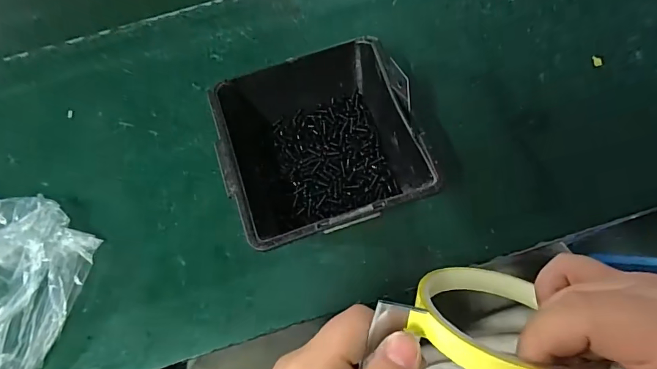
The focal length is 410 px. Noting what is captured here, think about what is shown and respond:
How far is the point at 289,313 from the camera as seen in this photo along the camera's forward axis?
281mm

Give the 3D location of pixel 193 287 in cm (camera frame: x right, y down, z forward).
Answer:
(-9.4, 7.2, 28.7)

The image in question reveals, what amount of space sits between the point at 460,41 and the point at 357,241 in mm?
190

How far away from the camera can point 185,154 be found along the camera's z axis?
322mm

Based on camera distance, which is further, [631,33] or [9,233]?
[631,33]

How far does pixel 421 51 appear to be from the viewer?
1.134 feet

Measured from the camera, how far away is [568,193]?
0.283 metres

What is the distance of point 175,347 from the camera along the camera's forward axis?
27.5 cm

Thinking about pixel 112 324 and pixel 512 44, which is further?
pixel 512 44

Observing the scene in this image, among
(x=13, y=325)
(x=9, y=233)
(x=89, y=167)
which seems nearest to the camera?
(x=13, y=325)

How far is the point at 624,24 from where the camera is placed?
34.3 cm

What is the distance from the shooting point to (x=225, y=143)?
0.829 ft

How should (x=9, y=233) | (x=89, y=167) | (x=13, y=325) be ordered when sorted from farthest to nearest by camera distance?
(x=89, y=167), (x=9, y=233), (x=13, y=325)

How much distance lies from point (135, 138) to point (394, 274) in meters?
0.225

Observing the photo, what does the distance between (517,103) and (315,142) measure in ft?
0.516

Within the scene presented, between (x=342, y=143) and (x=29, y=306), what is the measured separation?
0.765 feet

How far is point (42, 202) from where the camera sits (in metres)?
0.298

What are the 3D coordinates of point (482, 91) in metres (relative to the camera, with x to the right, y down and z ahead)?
(0.122, -0.073, 0.327)

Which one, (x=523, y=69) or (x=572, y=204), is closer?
(x=572, y=204)

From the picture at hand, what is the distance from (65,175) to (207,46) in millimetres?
153

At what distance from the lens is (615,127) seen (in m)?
0.303

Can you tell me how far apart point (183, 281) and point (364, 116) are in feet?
0.575

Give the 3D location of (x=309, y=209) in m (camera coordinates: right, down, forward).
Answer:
(-0.013, 0.018, 0.291)
